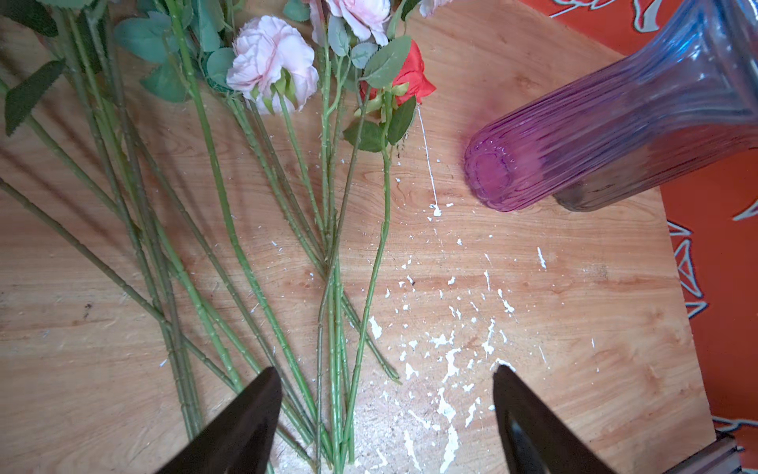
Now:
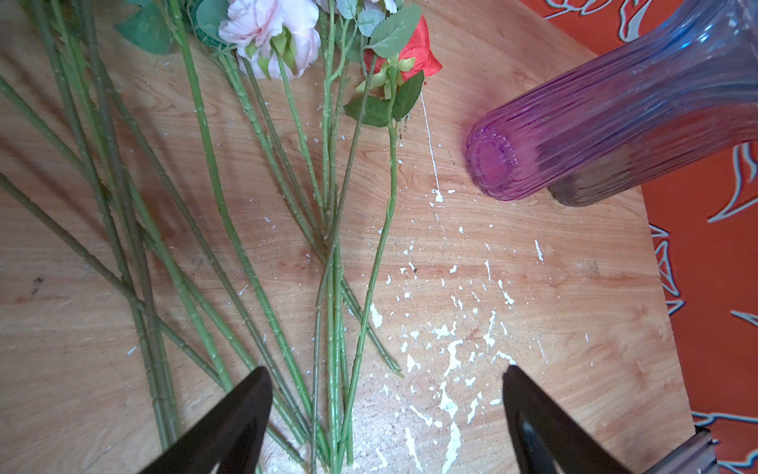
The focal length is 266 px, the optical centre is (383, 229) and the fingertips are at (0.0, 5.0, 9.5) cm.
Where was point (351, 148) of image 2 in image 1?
[348, 173]
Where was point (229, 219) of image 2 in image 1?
[239, 246]
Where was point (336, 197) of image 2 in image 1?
[335, 221]
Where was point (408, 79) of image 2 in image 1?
[403, 104]
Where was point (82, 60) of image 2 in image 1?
[114, 119]
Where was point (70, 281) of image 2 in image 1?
[113, 305]
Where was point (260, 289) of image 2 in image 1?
[268, 308]
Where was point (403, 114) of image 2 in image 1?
[399, 137]
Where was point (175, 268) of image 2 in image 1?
[195, 292]
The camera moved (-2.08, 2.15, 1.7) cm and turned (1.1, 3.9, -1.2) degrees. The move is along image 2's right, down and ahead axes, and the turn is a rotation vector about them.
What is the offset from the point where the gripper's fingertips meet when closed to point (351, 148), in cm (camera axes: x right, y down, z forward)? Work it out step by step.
In image 1: (348, 173)
Lens distortion: small
Corrected for the turn = (348, 173) rotated by (-1.1, -3.9, 1.2) degrees = (331, 177)
Parallax in y = 177 - 148 = 29 px
Pixels from centre = 177 - 229 = -52 px
Depth = (focal length * move down - pixels from centre * move ahead) / parallax = (266 * 2.15 - (-52) * 1.7) / 29 = (571.9 - (-88.4)) / 29 = 660.3 / 29 = 22.8 cm
Right of the camera: about -2.7 cm
Down from the camera: about -6.5 cm
Offset = (right, down, depth) - fingertips = (-2.7, -6.5, 22.8) - (0.0, 5.0, 9.5) = (-2.7, -11.5, 13.3) cm
Between the fingers? no
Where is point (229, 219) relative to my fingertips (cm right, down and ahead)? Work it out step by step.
In image 1: (239, 246)
Lens distortion: small, but non-square pixels can throw off triangulation
Depth by eye: about 18.3 cm
Right of the camera = (x - centre x) * depth / focal length = (229 - 383) * 18.3 / 266 = -10.6 cm
Down from the camera = (y - centre y) * depth / focal length = (219 - 229) * 18.3 / 266 = -0.7 cm
Offset = (right, down, depth) - fingertips = (-10.6, -0.7, 18.3) - (0.0, 5.0, 9.5) = (-10.6, -5.7, 8.8) cm
Between the fingers? no
